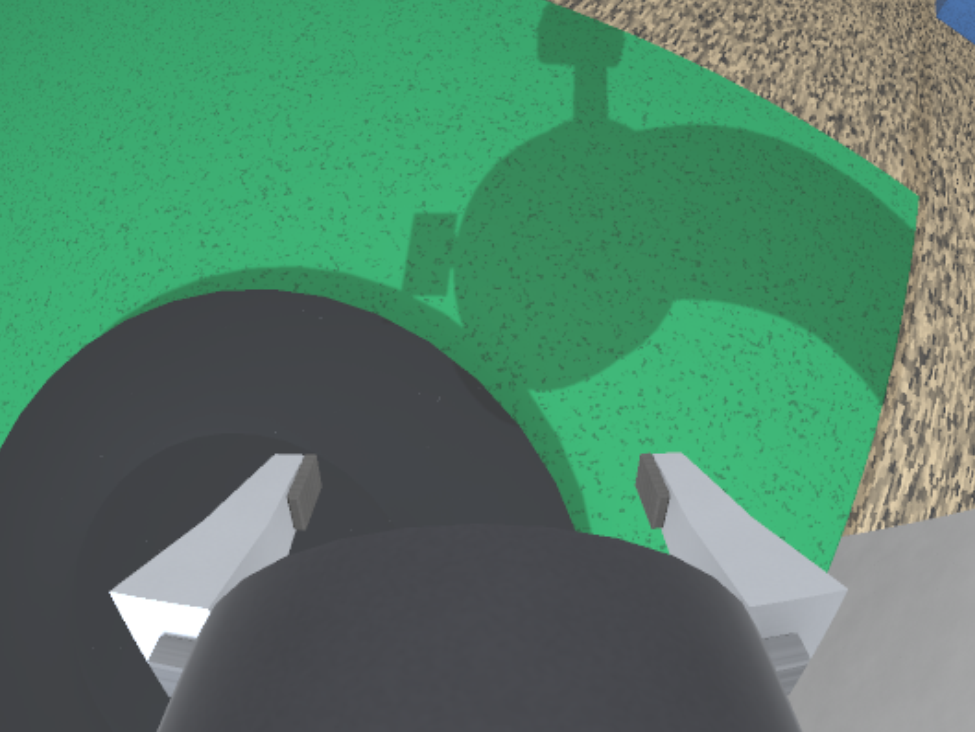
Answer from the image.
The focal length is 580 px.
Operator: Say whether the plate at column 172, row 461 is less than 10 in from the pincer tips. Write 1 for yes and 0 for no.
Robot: 1
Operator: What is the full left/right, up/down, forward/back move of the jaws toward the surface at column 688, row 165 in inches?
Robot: right 3.8 in; up 1.9 in; forward 6.5 in
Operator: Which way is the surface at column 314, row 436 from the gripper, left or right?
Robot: left
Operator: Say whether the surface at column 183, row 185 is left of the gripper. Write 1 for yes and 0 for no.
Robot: 1
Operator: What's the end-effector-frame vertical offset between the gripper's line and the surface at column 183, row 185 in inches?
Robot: up 1.7 in
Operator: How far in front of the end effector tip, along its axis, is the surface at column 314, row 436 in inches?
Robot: approx. 2.8 in
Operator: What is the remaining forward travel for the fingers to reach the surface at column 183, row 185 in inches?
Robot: approx. 6.2 in
